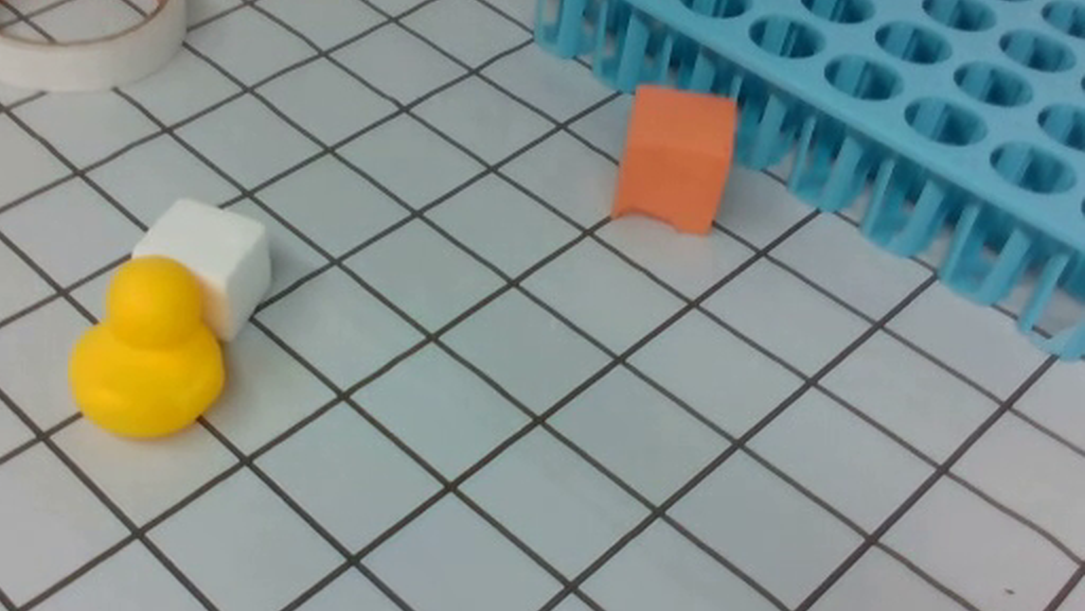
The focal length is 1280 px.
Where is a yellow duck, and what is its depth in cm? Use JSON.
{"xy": [149, 353], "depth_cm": 38.5}
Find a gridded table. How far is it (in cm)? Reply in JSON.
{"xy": [429, 571], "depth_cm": 36.1}
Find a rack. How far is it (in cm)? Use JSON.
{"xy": [831, 18], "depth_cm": 50.8}
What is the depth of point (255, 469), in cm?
38.6
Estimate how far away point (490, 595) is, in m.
0.357
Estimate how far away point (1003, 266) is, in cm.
42.7
